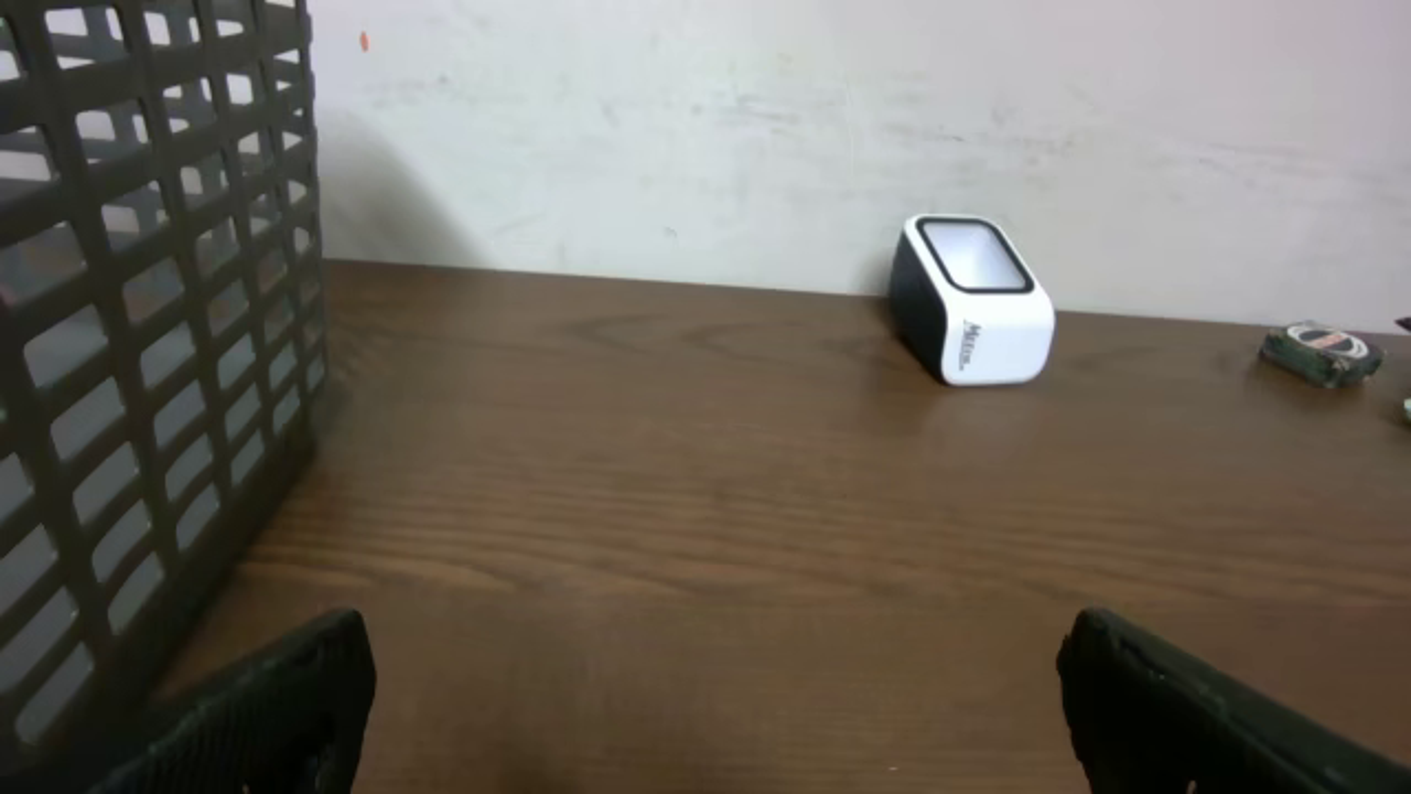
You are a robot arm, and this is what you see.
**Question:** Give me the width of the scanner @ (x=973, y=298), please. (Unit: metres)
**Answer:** 0.119 m

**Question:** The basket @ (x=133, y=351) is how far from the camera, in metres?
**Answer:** 0.212 m

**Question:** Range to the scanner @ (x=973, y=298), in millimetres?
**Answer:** 483 mm

